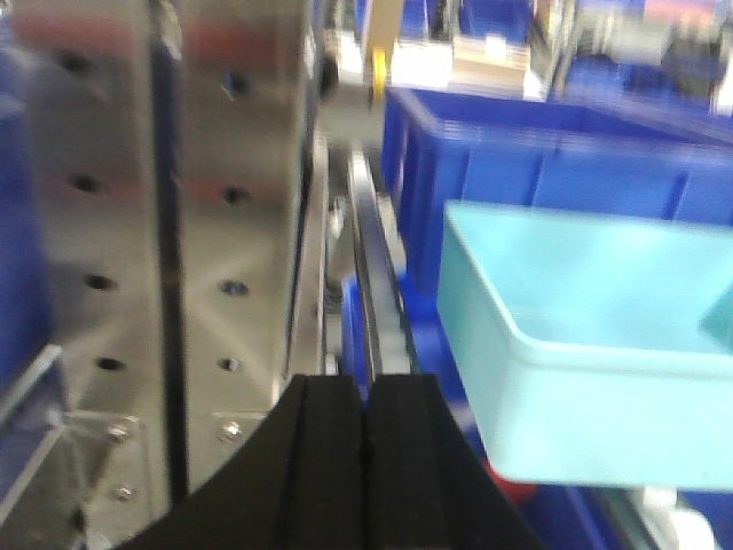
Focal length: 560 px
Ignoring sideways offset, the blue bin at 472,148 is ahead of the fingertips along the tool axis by 38.3 centimetres.
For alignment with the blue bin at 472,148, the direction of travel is right.
